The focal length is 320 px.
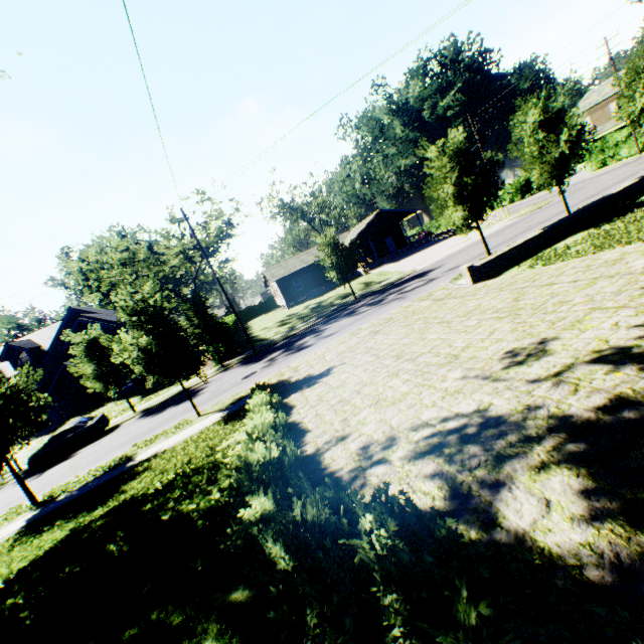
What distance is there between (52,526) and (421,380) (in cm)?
1115

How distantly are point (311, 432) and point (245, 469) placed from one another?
7.65 ft

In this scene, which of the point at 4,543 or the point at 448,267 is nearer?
the point at 4,543

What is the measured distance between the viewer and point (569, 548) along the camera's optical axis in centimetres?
234

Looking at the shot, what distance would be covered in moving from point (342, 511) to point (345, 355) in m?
10.4

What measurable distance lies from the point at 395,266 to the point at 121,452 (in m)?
30.4

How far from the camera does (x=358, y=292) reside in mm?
32062

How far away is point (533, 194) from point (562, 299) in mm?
54150

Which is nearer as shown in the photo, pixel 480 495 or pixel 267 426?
pixel 480 495

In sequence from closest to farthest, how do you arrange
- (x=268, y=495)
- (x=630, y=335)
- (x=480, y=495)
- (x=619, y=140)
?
1. (x=480, y=495)
2. (x=268, y=495)
3. (x=630, y=335)
4. (x=619, y=140)

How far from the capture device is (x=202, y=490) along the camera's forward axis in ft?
18.9

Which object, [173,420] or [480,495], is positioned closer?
[480,495]

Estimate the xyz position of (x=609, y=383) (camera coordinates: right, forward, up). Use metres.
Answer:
(3.29, 3.69, -0.71)

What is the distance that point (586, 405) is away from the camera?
355 cm

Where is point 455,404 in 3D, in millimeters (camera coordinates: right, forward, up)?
(2022, 4883, -1244)

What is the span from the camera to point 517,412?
3941 millimetres

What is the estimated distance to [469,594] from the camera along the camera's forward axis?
172 centimetres

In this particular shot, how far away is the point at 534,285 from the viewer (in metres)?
9.29

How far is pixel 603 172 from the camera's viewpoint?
1368 inches

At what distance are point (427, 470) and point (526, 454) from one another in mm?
1041

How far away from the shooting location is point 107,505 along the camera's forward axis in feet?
27.3

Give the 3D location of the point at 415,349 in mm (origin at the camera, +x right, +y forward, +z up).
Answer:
(2570, 8891, -764)

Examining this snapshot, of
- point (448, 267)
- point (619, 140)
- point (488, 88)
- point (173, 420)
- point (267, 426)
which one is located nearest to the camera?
point (267, 426)
